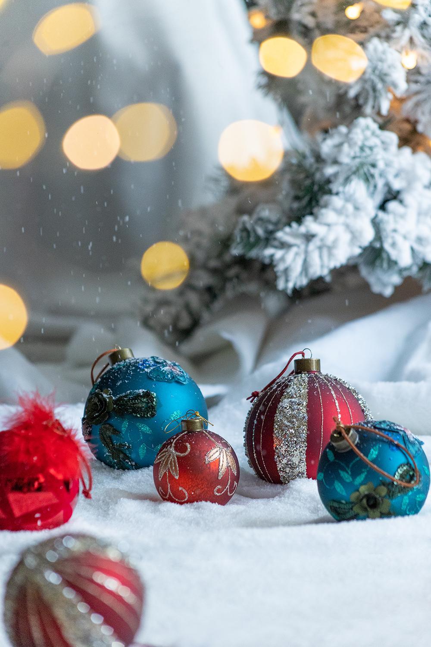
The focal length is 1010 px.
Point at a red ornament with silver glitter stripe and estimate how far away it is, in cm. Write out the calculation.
Pixel: (297, 420)
Opposite edges: (256, 473), (333, 377)
Apparent size = √((333 − 256)² + (473 − 377)²) = 123 px
Real size ≈ 7.7 cm
Depth = focal length × real size / apparent size = 1010 × 7.7 / 123 = 63.2 cm
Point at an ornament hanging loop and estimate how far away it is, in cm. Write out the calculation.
Pixel: (371, 464)
Opposite edges: (333, 419), (419, 482)
Apparent size = √((419 − 333)² + (482 − 419)²) = 107 px
Real size ≈ 5.8 cm
Depth = focal length × real size / apparent size = 1010 × 5.8 / 107 = 54.7 cm
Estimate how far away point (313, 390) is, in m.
0.632
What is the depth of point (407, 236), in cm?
88.3
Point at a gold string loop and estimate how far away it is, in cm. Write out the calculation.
Pixel: (183, 417)
Opposite edges: (165, 427), (202, 415)
Apparent size = √((202 − 165)² + (427 − 415)²) = 39 px
Real size ≈ 2.6 cm
Depth = focal length × real size / apparent size = 1010 × 2.6 / 39 = 67.3 cm
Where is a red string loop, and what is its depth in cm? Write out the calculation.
Pixel: (273, 381)
Opposite edges: (251, 400), (304, 351)
Apparent size = √((304 − 251)² + (400 − 351)²) = 72 px
Real size ≈ 4.7 cm
Depth = focal length × real size / apparent size = 1010 × 4.7 / 72 = 65.9 cm
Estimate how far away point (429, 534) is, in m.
0.525
